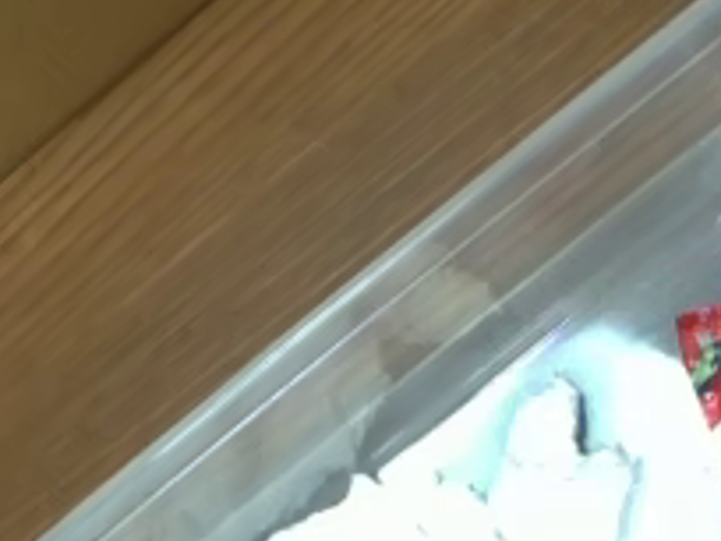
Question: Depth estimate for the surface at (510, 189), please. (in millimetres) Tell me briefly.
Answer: In camera coordinates, the surface at (510, 189) has a depth of 285 mm.

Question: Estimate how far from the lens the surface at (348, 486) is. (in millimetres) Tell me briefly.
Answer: The z-distance from the camera to the surface at (348, 486) is 373 mm.

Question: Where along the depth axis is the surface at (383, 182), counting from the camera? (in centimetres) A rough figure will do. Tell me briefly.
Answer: Relative to the camera, the surface at (383, 182) sits at a depth of 41 cm.

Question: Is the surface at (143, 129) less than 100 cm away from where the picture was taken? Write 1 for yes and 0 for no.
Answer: 1

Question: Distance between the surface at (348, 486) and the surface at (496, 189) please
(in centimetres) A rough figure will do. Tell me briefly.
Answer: Measured point to point, the surface at (348, 486) and the surface at (496, 189) are 13 cm apart.

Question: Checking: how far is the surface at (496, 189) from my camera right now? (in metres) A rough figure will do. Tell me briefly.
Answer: Seen from the camera, the surface at (496, 189) lies at a depth of 0.28 m.

